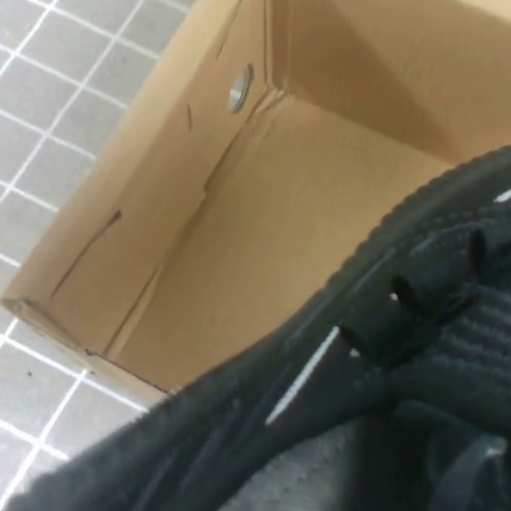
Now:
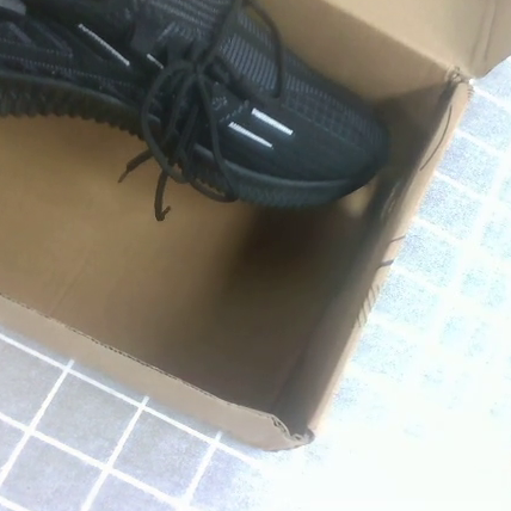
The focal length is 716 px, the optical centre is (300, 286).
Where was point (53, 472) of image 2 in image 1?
out of view
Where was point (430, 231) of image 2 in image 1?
out of view
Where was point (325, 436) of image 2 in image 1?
out of view
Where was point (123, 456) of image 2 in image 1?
out of view
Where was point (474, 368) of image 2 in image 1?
out of view
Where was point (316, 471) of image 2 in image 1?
out of view
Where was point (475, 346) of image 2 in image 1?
out of view
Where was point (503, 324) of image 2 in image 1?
out of view
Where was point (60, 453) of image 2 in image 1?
out of view
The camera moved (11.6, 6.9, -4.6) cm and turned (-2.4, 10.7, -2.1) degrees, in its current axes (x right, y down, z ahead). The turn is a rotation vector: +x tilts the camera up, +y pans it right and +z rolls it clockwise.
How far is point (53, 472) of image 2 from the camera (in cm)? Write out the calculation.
In image 1: out of view, so can't triangulate
Depth by eye ≈ 40.5 cm
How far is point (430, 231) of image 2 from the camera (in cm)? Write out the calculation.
In image 1: out of view, so can't triangulate
Depth by eye ≈ 49.7 cm
